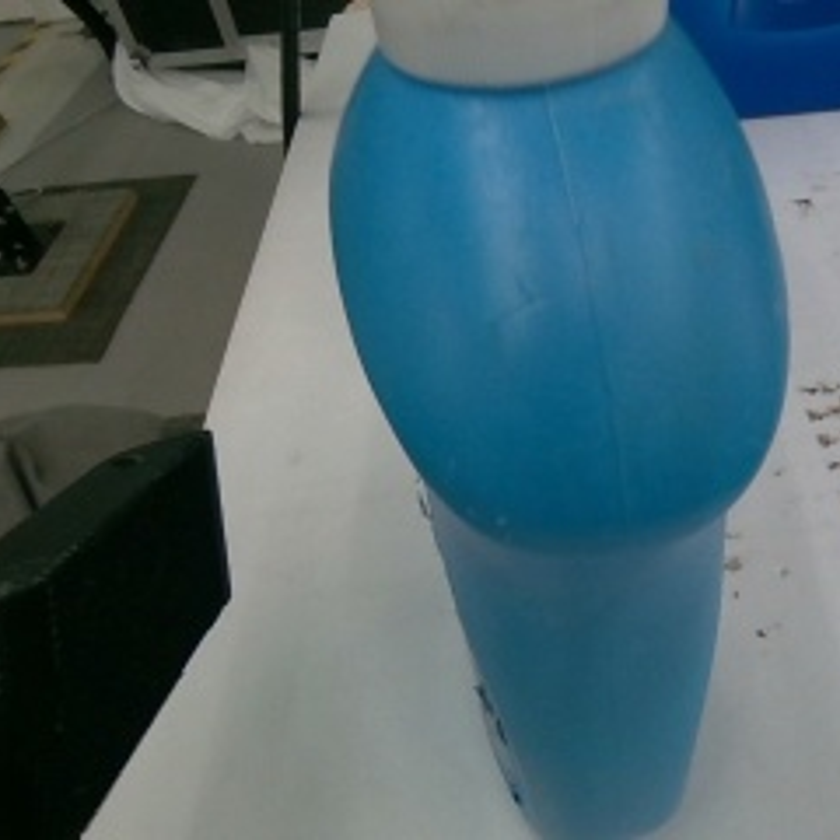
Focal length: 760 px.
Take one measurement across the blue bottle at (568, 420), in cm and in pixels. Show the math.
True size: about 4.2 cm
Edges: (390, 420), (778, 420)
Apparent size = 778 - 390 = 388 px
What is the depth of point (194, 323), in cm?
139.4
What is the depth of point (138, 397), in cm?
128.8
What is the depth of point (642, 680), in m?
0.114
